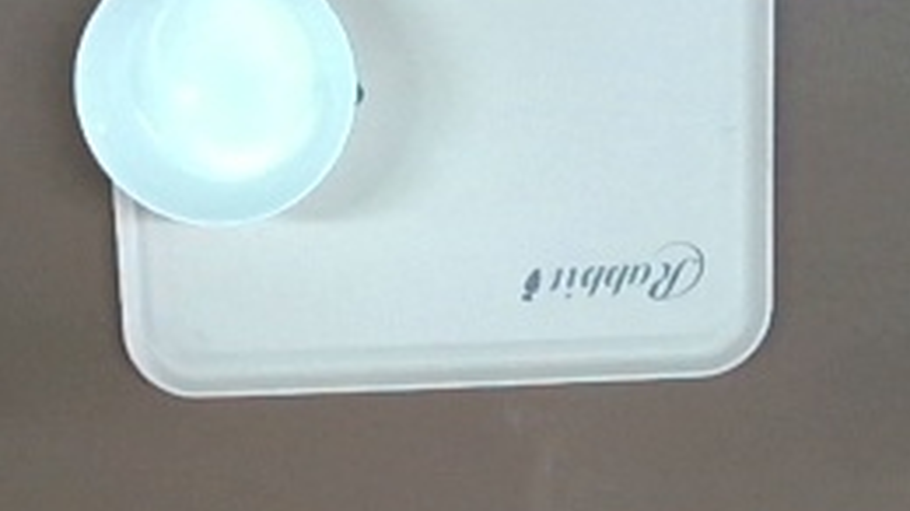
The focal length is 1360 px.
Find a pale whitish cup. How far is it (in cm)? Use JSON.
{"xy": [218, 85], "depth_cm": 61.2}
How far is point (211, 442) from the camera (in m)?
0.65
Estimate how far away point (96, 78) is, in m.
0.58
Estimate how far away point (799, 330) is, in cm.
64.7
